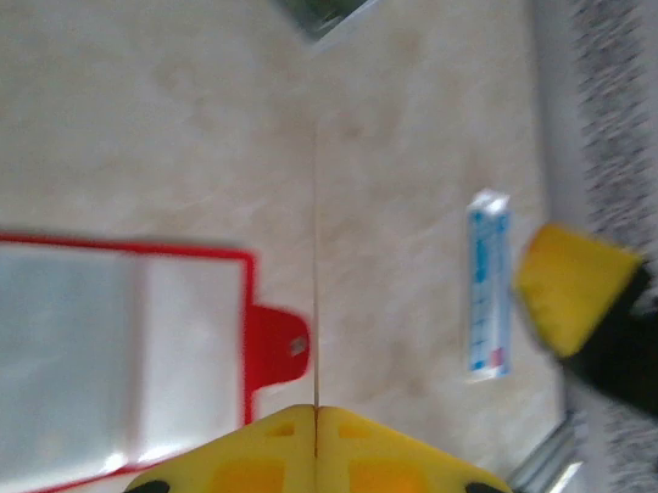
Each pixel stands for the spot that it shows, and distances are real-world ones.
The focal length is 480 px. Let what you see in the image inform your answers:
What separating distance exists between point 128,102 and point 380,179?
20.3cm

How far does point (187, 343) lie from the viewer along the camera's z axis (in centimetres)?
23.1

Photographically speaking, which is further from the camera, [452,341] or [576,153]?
[576,153]

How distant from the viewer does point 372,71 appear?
0.380 meters

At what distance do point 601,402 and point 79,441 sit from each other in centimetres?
70.6

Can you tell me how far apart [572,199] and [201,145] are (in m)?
0.595

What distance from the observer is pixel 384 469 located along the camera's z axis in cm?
7.0

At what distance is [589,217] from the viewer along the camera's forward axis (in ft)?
2.207

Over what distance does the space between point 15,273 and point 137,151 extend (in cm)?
8.2

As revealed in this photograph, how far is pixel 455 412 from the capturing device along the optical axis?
1.457 ft

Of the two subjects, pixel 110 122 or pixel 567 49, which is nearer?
pixel 110 122

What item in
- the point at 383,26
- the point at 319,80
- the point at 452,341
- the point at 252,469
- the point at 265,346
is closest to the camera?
the point at 252,469

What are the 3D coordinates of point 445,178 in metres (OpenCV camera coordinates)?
(0.109, -0.064, 0.455)

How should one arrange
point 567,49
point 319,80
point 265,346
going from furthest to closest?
point 567,49
point 319,80
point 265,346

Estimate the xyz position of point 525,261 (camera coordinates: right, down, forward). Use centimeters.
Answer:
(8.7, 0.7, 21.5)

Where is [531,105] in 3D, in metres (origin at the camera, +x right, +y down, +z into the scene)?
(0.264, -0.184, 0.634)

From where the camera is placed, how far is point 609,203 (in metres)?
0.657

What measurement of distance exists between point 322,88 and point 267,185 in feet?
0.296

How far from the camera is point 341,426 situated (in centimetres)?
8.0

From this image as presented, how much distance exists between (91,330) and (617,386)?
234 millimetres

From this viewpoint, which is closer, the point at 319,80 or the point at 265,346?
the point at 265,346

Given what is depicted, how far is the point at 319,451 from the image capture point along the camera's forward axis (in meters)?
0.072

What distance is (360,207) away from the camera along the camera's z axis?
0.359m
